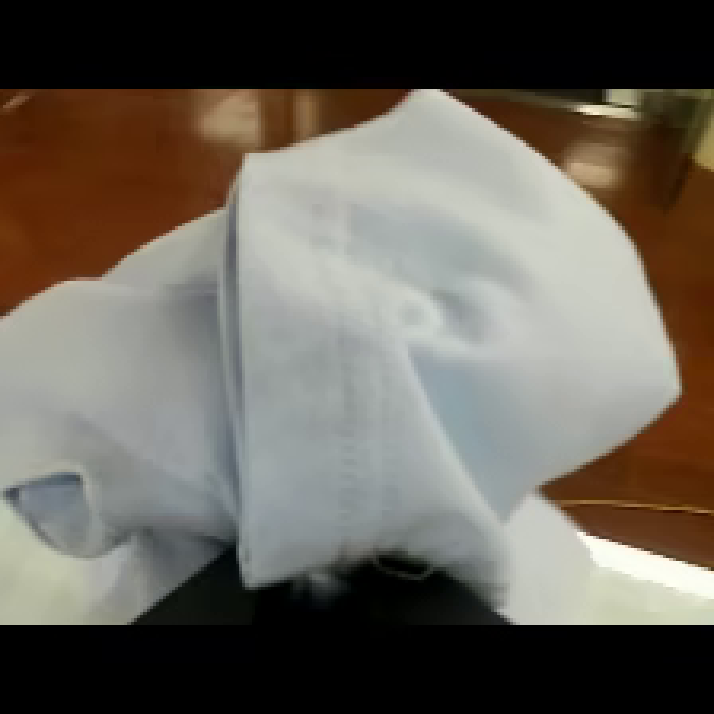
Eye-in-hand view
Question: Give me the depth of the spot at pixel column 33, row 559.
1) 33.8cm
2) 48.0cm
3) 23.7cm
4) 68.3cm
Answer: 4

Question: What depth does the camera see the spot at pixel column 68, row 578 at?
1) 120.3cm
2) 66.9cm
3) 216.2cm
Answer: 2

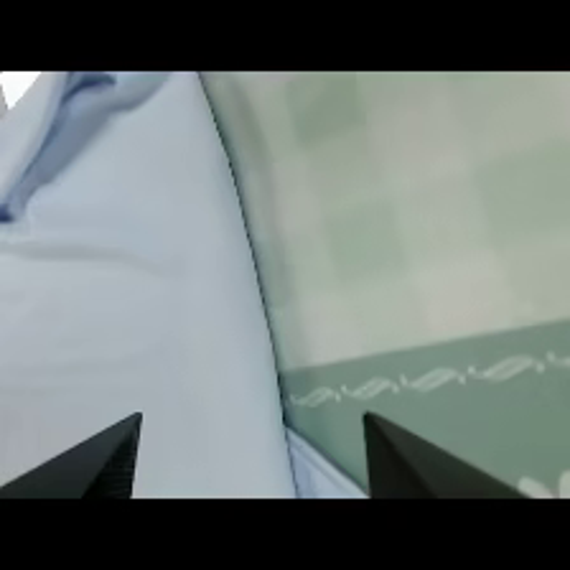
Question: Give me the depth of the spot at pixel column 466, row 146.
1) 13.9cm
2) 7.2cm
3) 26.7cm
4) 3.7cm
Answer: 3

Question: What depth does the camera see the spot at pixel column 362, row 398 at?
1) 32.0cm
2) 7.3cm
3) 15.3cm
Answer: 1

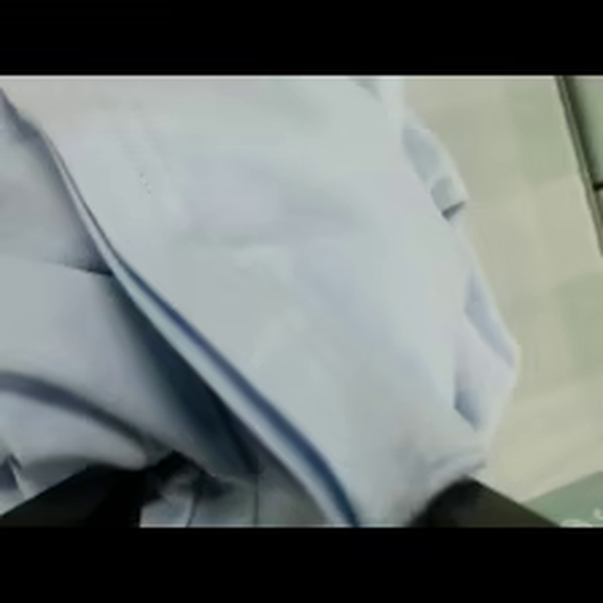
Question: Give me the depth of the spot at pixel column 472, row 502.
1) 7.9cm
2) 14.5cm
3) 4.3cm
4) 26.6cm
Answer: 2

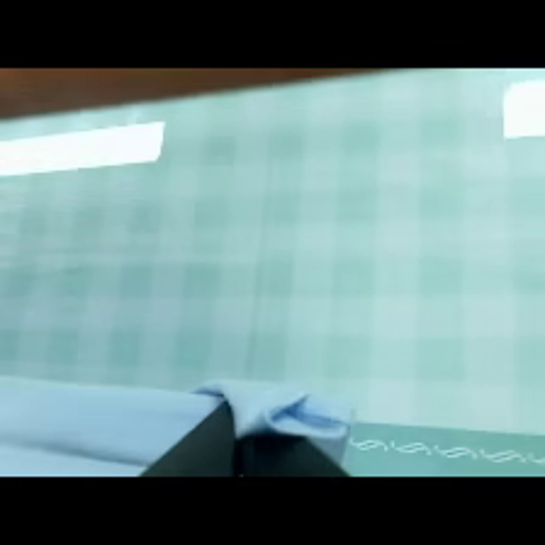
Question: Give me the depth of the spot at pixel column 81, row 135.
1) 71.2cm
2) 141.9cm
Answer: 1

